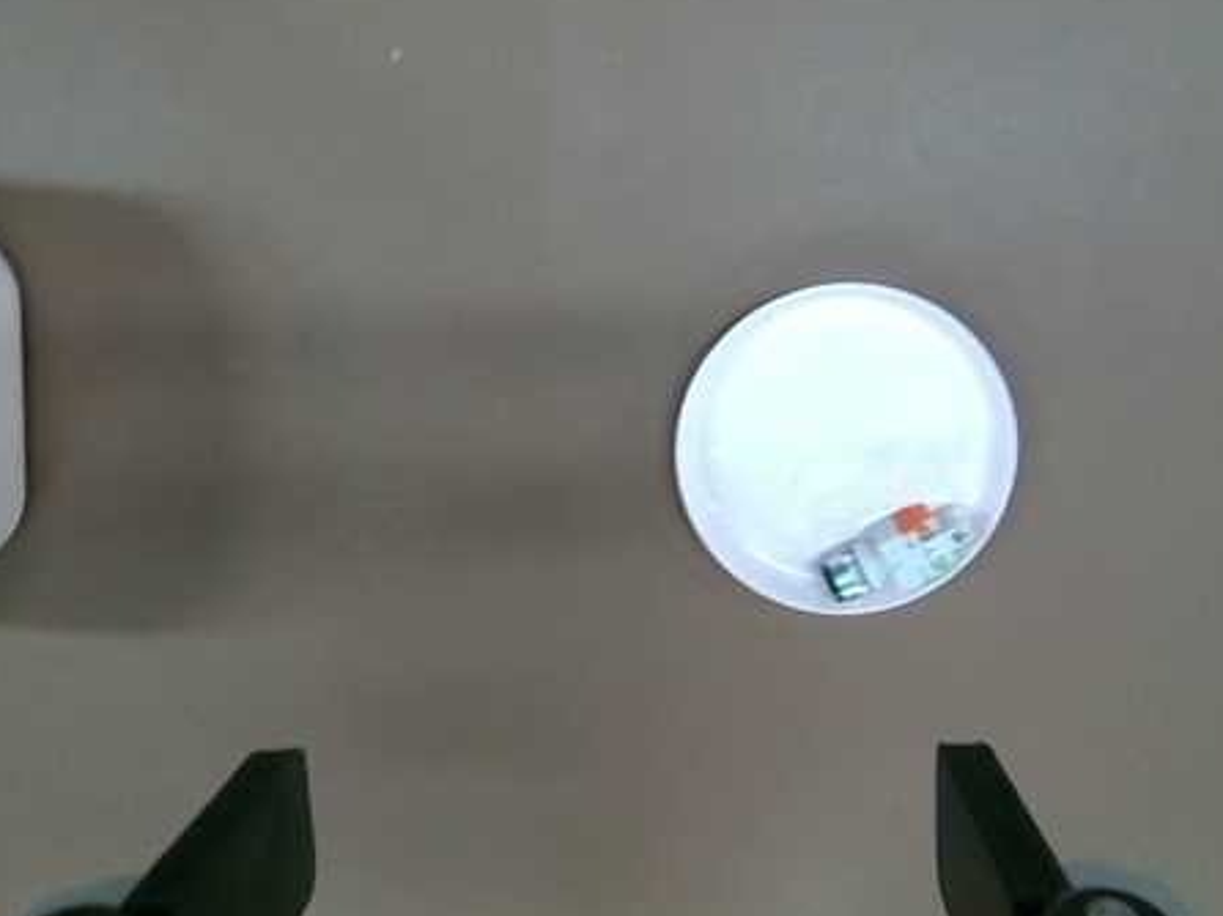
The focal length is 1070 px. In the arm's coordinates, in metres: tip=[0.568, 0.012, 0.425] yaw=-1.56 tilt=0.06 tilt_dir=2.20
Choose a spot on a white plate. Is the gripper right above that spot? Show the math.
White plate: pixel (848, 404)
Where the gripper would land: (702, 376)
Error right in the picture ≈ 0.080 m
Error up in the picture ≈ -0.019 m
Picture right, in the arm's axes = (cos(yaw), sin(yaw)) = (cos(-1.56), sin(-1.56)) = (0.011, -1.000)
Picture up, in the arm's axes = (-sin(yaw), cos(yaw)) = (1.000, 0.011)
Move = error right × picture right + error up × picture up = 0.080 × (0.011, -1.000) + (-0.019) × (1.000, 0.011) = (-0.018, -0.080) m
Target = tip + move = (0.568, 0.012) + (-0.018, -0.080) = (0.550, -0.068) m
Distance to move = √((-0.018)² + (-0.080)²) = 0.082 m
Lined up (within 0.02 m)? 0.082 ≥ 0.02, so no
